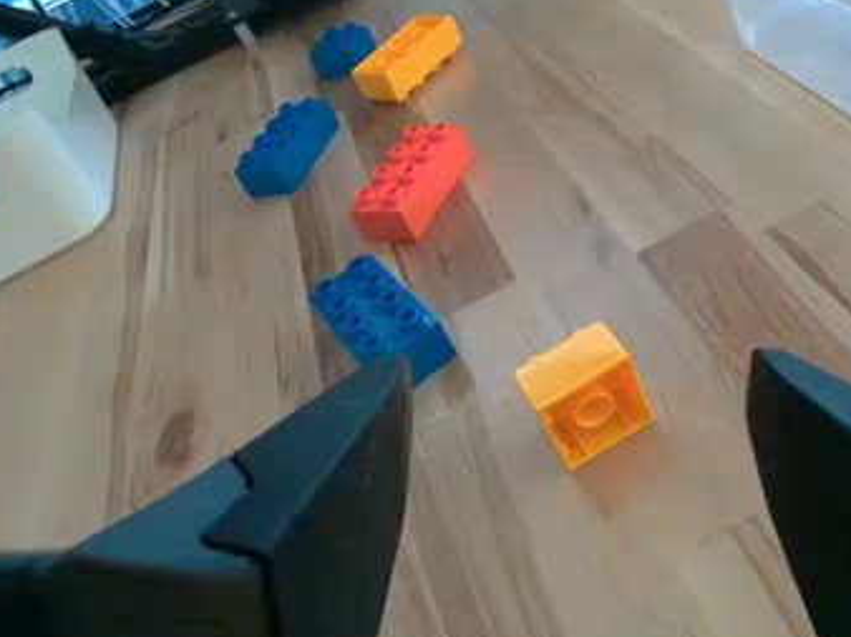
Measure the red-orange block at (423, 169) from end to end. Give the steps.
Physical size ≈ 7.0 cm
Edge pixels: (370, 241), (456, 126)
Size in the image = √((456 - 370)² + (241 - 126)²) = 144 px
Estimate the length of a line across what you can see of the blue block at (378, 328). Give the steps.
Physical size ≈ 3.2 cm
Edge pixels: (352, 355), (411, 296)
Size in the image = √((411 - 352)² + (355 - 296)²) = 83 px
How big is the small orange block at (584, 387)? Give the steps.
Physical size ≈ 3.6 cm
Edge pixels: (560, 345), (616, 443)
Size in the image = √((616 - 560)² + (443 - 345)²) = 113 px
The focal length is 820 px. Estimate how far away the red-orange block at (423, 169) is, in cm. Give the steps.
Depth = focal length · physical size / size in the image = 820 · 7.0 / 144 = 39.9 cm
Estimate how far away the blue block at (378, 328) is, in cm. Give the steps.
Depth = focal length · physical size / size in the image = 820 · 3.2 / 83 = 31.6 cm
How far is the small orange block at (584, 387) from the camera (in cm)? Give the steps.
Depth = focal length · physical size / size in the image = 820 · 3.6 / 113 = 26.1 cm
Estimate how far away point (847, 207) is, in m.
0.302
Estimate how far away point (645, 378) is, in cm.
27.5
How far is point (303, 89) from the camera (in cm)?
58.0
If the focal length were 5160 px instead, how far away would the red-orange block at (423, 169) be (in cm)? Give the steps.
Depth = focal length · physical size / size in the image = 5160 · 7.0 / 144 = 250.8 cm
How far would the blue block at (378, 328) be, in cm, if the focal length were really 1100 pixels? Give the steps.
Depth = focal length · physical size / size in the image = 1100 · 3.2 / 83 = 42.4 cm
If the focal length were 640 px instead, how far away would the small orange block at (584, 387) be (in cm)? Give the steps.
Depth = focal length · physical size / size in the image = 640 · 3.6 / 113 = 20.4 cm
